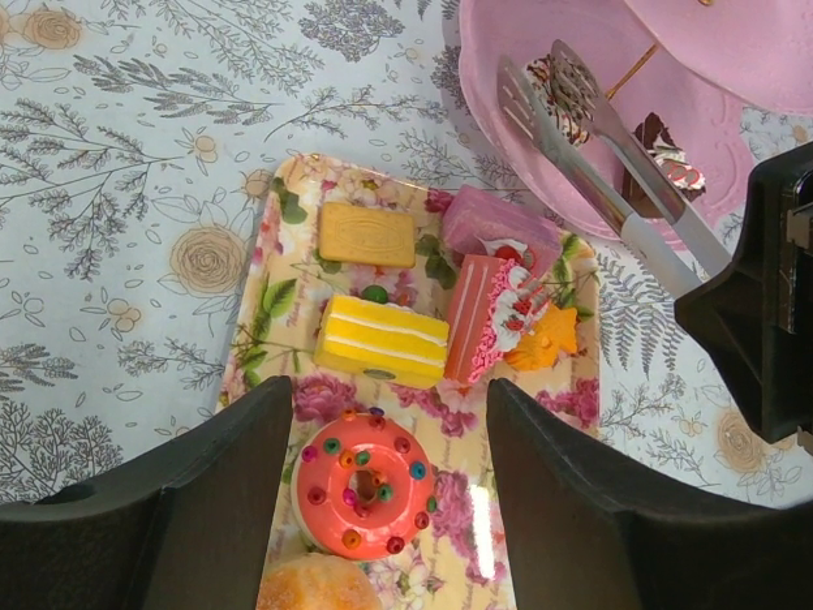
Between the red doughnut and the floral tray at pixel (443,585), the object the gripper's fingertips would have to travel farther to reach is the floral tray.
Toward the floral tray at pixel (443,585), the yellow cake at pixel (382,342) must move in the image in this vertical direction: down.
